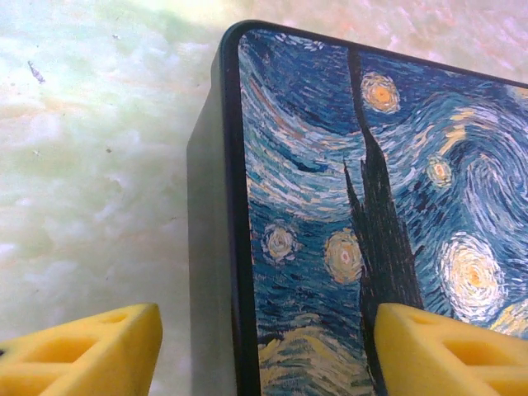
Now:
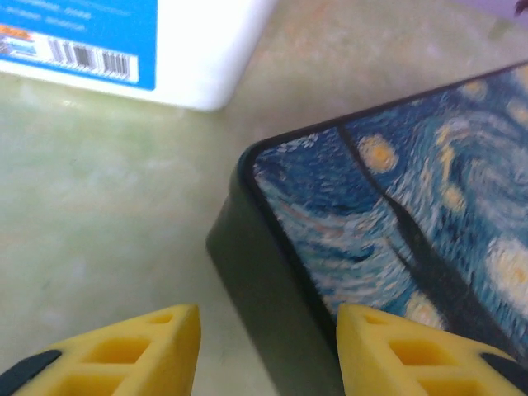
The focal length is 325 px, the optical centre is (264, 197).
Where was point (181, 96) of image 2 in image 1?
out of view
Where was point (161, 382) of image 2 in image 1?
on the gripper
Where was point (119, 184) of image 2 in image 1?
[162, 63]
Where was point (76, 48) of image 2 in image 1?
out of view
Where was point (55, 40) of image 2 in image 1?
out of view
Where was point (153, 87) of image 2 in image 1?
out of view
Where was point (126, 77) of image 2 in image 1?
out of view
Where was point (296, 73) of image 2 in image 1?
out of view
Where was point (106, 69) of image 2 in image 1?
out of view
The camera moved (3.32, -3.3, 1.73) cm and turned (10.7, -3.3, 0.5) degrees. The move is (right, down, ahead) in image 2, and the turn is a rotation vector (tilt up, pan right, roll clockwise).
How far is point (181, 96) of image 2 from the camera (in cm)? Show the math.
In image 1: out of view, so can't triangulate
Depth by eye ≈ 19.4 cm
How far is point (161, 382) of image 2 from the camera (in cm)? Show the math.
In image 1: it moves with the camera, so can't triangulate
Depth by eye ≈ 5.6 cm
